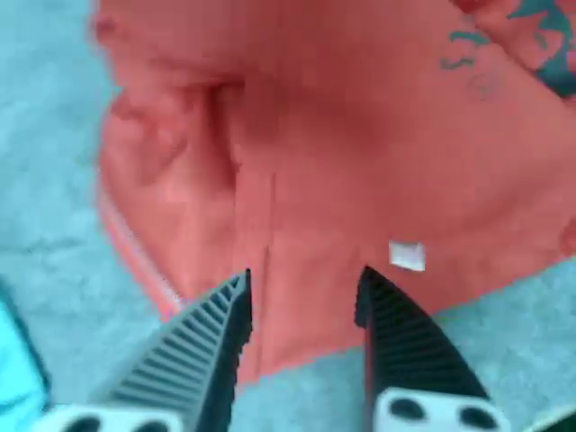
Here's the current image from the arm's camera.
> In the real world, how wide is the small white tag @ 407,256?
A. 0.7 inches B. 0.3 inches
A.
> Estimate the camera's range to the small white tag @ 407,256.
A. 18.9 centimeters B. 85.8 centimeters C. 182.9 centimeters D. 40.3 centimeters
A.
